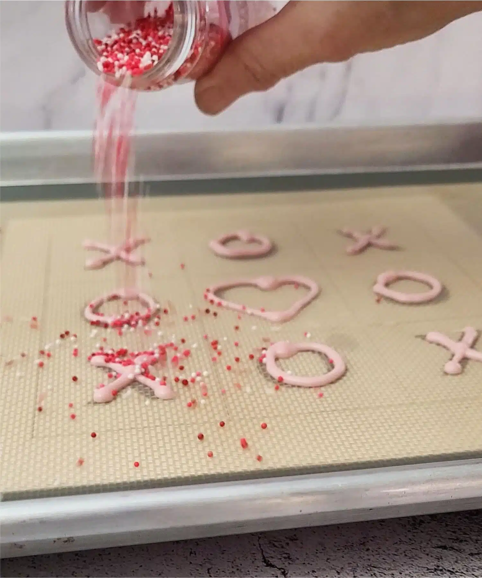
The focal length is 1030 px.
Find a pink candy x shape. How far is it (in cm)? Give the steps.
Position in the image: (129, 378)
Edges: (92, 365), (168, 385)
Apparent size = √((168 - 92)² + (385 - 365)²) = 79 px
Real size ≈ 3.5 cm
Depth = focal length × real size / apparent size = 1030 × 3.5 / 79 = 45.6 cm
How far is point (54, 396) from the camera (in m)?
0.45
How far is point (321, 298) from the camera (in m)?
0.52
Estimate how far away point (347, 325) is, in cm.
50.1
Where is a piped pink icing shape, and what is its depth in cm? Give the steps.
Position in the image: (266, 286)
Edges: (204, 296), (316, 294)
Apparent size = √((316 - 204)² + (296 - 294)²) = 112 px
Real size ≈ 5.7 cm
Depth = focal length × real size / apparent size = 1030 × 5.7 / 112 = 52.4 cm
